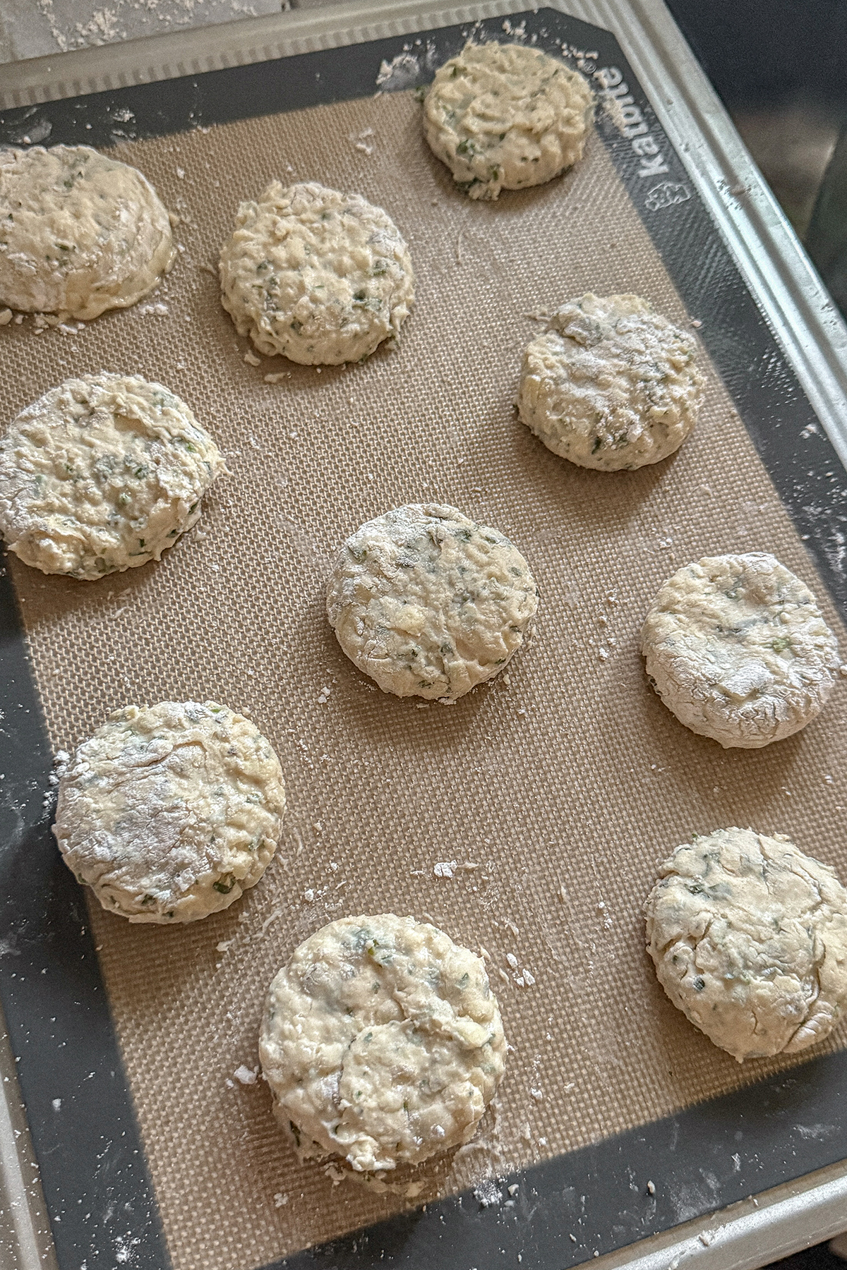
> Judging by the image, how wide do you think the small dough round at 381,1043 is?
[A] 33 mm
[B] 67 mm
B
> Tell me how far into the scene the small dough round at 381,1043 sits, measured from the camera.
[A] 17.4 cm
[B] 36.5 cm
B
